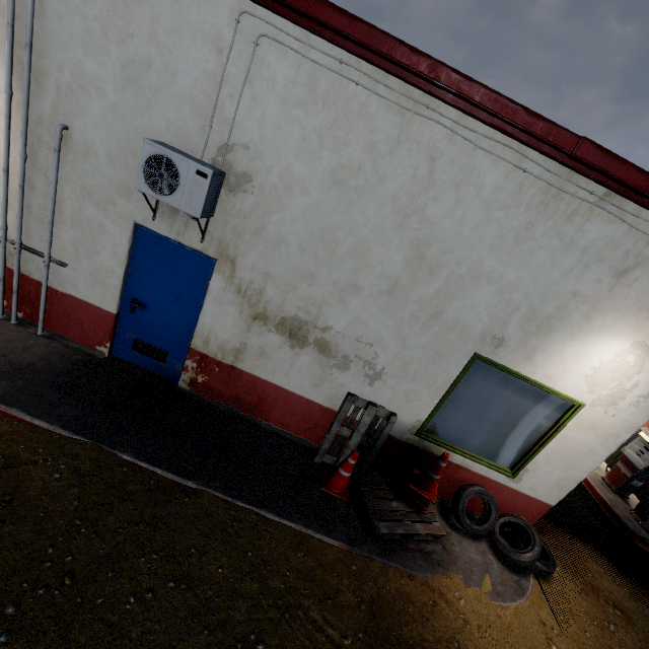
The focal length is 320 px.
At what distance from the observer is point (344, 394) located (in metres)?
4.81

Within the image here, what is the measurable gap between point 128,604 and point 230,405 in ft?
8.55

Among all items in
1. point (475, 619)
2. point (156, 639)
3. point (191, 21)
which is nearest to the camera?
point (156, 639)

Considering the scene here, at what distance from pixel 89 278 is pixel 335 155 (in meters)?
3.71

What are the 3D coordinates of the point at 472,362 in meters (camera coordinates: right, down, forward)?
(1.99, 0.51, 4.38)

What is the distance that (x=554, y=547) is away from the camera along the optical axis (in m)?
5.64

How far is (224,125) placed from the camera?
362cm

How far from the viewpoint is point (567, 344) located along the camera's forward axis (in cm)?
418

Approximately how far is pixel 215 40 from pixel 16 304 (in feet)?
14.5

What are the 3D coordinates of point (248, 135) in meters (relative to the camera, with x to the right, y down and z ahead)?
(-0.85, -2.12, 3.64)

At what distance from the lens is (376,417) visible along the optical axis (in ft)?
15.9

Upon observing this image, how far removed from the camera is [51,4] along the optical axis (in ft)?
11.0

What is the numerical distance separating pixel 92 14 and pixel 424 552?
7.40 m

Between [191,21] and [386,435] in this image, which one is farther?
[386,435]

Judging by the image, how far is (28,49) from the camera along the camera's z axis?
3.44 m

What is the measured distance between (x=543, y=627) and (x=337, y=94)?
6917 mm

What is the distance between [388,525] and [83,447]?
3.87m

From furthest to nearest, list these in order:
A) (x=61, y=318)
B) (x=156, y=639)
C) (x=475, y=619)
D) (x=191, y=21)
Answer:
(x=61, y=318)
(x=475, y=619)
(x=191, y=21)
(x=156, y=639)

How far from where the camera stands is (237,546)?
11.5 ft

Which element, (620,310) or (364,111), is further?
(620,310)

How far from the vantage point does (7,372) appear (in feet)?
13.4

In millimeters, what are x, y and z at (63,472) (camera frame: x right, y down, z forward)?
(-2724, 1539, 3385)

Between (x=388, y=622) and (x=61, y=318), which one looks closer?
(x=388, y=622)
